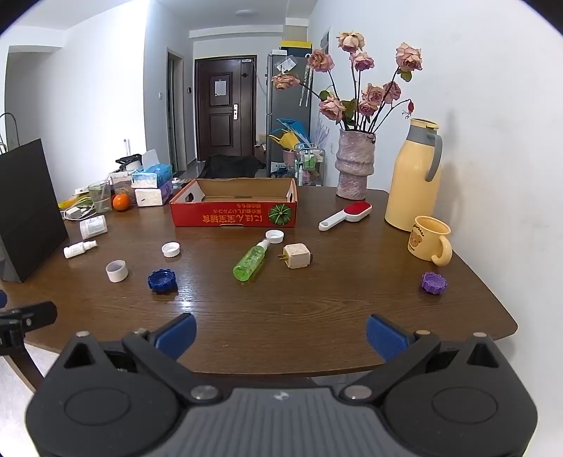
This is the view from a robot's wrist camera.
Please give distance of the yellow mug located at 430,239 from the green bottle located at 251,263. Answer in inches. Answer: 15.5 inches.
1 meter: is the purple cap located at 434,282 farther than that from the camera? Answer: Nope.
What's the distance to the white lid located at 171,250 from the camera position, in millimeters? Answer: 543 millimeters.
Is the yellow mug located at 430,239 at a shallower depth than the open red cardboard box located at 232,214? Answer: Yep.
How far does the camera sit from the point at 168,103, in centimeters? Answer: 322.2 centimeters.
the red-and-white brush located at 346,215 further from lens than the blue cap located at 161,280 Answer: Yep.
